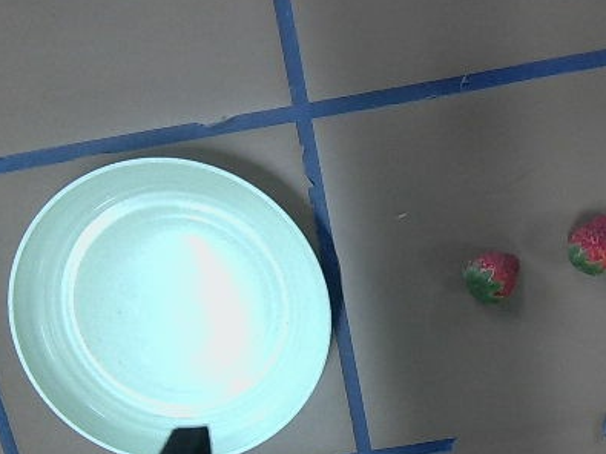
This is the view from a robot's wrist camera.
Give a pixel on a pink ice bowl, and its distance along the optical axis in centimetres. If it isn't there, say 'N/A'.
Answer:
N/A
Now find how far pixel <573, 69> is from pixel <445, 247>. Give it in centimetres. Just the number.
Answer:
13.2
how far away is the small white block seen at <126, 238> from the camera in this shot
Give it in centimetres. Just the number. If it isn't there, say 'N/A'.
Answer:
N/A
